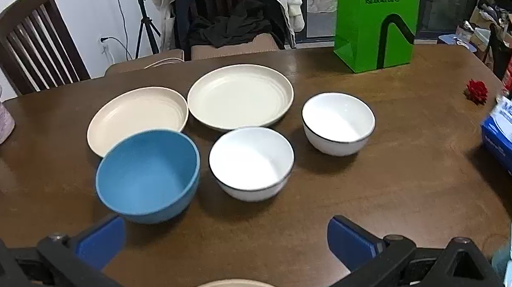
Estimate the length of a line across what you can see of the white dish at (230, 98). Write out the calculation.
True span ≈ 20.0 cm
Edges: (188, 103), (293, 90)
Span in the image = √((293 − 188)² + (103 − 90)²) = 106 px
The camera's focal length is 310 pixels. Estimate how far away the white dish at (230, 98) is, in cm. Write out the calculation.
Distance from the camera = focal length × true span ÷ span in the image = 310 × 20.0 ÷ 106 = 58.5 cm
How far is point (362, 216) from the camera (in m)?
0.40
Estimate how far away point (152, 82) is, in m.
0.69
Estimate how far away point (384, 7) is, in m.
0.54
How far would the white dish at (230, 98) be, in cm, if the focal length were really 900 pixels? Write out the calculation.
Distance from the camera = focal length × true span ÷ span in the image = 900 × 20.0 ÷ 106 = 169.8 cm
